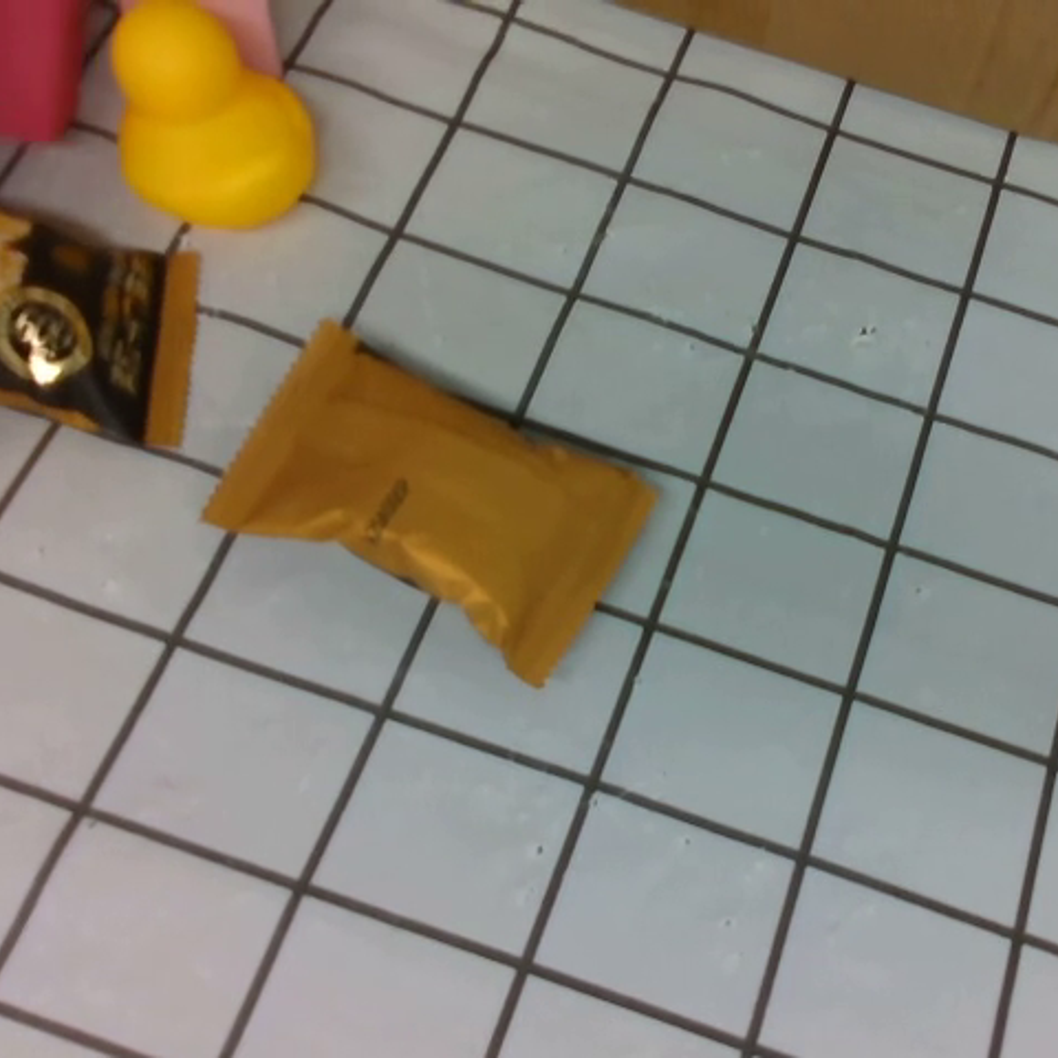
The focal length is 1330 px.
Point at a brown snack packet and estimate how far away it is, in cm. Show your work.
Location: (510, 527)
Opposite edges: (261, 417), (601, 589)
Size in pixels = √((601 − 261)² + (589 − 417)²) = 381 px
True size ≈ 8.8 cm
Depth = focal length × true size / size in pixels = 1330 × 8.8 / 381 = 30.7 cm
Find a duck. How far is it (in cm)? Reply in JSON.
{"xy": [217, 133], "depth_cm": 32.4}
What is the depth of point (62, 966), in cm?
26.5
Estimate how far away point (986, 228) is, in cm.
36.9
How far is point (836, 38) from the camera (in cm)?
37.0
